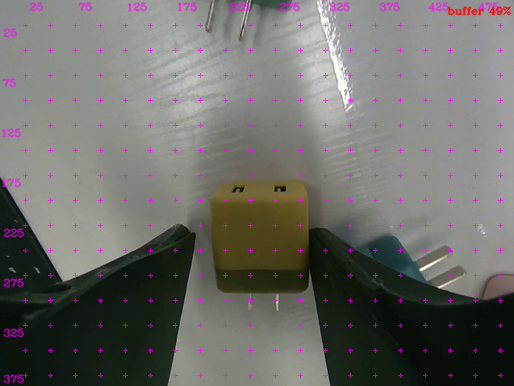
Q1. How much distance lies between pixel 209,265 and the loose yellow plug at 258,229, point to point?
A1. Looks like 0.052 meters.

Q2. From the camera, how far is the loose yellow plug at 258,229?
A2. Depth: 0.125 meters.

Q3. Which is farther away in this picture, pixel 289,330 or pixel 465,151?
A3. Pixel 289,330, by depth.

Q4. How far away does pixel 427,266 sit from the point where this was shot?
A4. Maybe 0.152 meters.

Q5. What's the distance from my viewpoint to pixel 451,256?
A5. Pixel 451,256 sits about 0.151 meters away.

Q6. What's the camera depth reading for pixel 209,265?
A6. 0.164 meters.

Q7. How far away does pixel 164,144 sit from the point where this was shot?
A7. 0.145 meters from the camera.

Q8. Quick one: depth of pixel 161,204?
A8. Depth: 0.155 meters.

